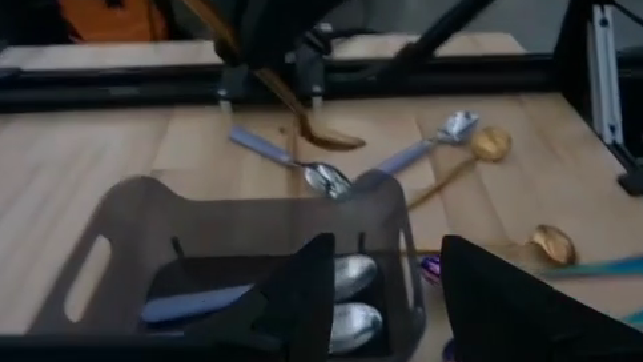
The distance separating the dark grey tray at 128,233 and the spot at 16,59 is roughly 19in.
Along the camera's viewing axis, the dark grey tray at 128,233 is 12in out.
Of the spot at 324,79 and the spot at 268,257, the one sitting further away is the spot at 324,79.
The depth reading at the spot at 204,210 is 13in.
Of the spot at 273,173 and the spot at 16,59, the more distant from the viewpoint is the spot at 16,59.
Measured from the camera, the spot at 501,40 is 25in away.
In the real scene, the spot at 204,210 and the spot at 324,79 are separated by 10in, point to point.
